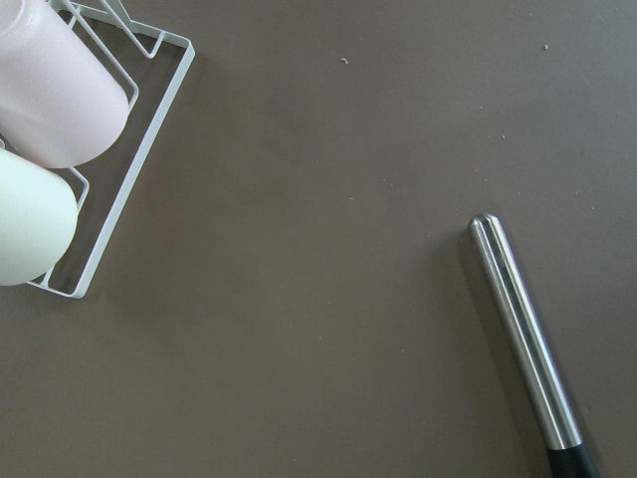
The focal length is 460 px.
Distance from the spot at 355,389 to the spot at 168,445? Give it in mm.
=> 138 mm.
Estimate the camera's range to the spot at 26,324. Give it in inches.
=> 13.6 in.
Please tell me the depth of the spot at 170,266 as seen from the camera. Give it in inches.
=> 14.0 in.
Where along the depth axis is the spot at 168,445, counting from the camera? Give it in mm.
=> 327 mm.
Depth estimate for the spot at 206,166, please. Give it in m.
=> 0.375 m.
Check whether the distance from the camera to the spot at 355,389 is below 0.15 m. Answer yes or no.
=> No.
